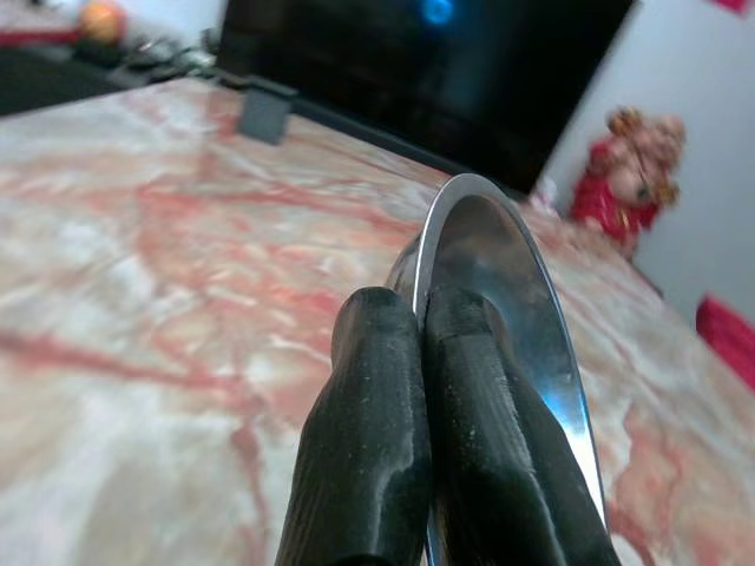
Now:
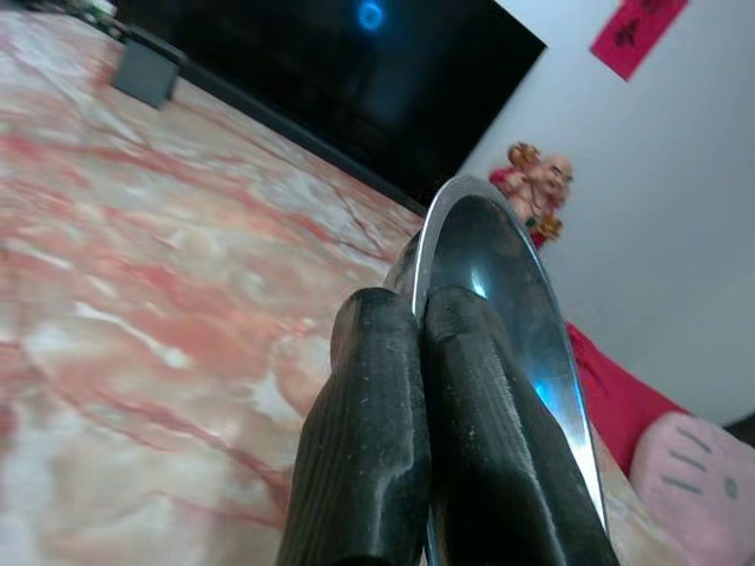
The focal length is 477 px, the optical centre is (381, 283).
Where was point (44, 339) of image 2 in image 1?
[256, 370]
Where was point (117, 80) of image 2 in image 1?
[242, 127]
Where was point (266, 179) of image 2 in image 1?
[382, 195]
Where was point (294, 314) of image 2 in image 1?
hidden
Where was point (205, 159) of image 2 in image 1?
[328, 185]
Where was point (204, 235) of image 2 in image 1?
[347, 257]
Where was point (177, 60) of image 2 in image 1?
[289, 97]
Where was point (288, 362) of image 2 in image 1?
hidden
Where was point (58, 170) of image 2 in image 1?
[222, 219]
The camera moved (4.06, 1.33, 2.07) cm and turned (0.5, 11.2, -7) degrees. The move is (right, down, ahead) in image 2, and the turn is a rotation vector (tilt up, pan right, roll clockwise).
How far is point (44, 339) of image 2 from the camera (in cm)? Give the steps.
In image 1: (256, 370)
Lens distortion: small
With the camera's turn undone = (256, 370) rotated by (-0.5, -11.2, 7) degrees = (138, 358)
Shift in x = 138 - 44 = 94 px
Pixels from centre = 138 - 381 = -243 px
Depth = (focal length * move right - pixels from centre * move ahead) / shift = (477 * 4.06 - (-243) * 2.07) / 94 = (1936.62 - (-503.01)) / 94 = 2439.63 / 94 = 26.0 cm
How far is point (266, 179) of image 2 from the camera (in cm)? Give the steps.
In image 1: (382, 195)
Lens distortion: small
With the camera's turn undone = (382, 195) rotated by (-0.5, -11.2, 7) degrees = (299, 193)
Shift in x = 299 - 266 = 33 px
Pixels from centre = 299 - 381 = -82 px
Depth = (focal length * move right - pixels from centre * move ahead) / shift = (477 * 4.06 - (-82) * 2.07) / 33 = (1936.62 - (-169.74)) / 33 = 2106.36 / 33 = 63.8 cm
